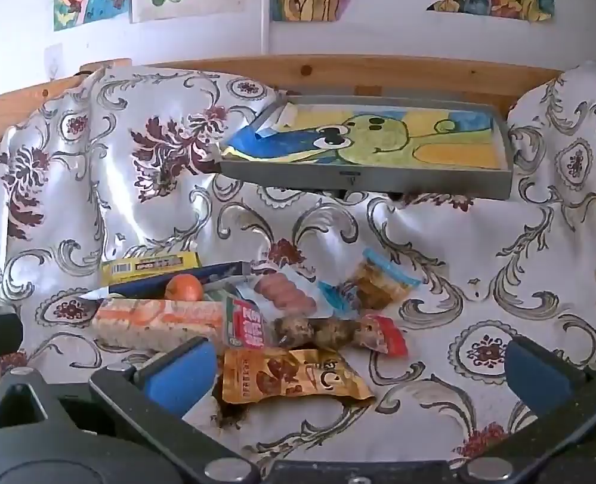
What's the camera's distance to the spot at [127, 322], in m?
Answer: Around 0.347 metres.
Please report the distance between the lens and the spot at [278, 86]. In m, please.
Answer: Around 0.749 metres.
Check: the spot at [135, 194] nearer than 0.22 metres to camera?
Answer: Nope.
